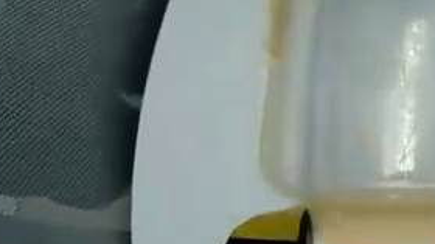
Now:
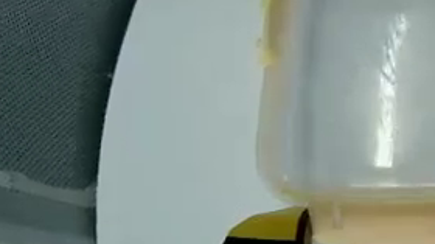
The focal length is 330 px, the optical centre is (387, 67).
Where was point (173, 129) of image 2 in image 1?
[209, 156]
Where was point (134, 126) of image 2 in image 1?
[169, 153]
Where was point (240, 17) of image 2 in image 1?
[266, 50]
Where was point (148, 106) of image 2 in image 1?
[182, 134]
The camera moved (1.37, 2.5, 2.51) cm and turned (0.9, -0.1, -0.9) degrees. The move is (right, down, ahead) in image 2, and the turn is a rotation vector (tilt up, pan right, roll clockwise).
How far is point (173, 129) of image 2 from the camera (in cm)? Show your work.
Match in image 1: (209, 156)
Lens distortion: too large to triangulate
Estimated depth ≈ 19.1 cm
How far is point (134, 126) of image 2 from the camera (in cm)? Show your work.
Match in image 1: (169, 153)
Lens distortion: too large to triangulate
Estimated depth ≈ 19.0 cm
